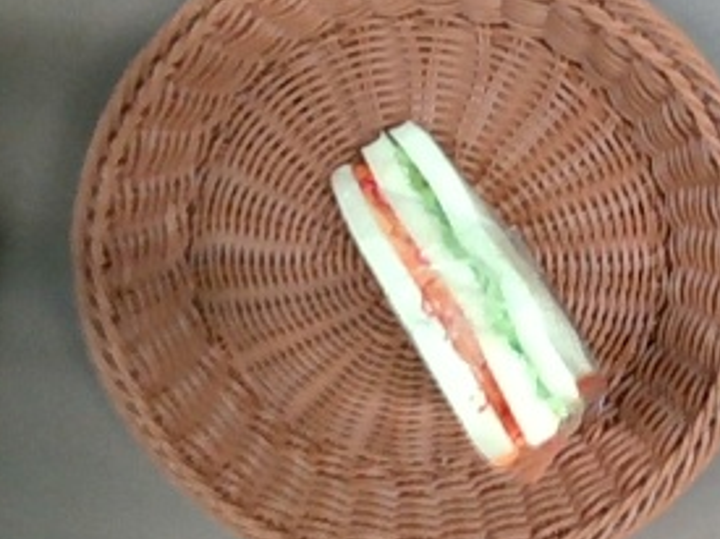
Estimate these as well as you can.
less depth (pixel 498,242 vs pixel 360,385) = Pixel 498,242
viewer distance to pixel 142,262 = 46 cm
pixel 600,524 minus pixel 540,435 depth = 9 cm
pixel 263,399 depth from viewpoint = 49 cm
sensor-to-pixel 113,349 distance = 45 cm
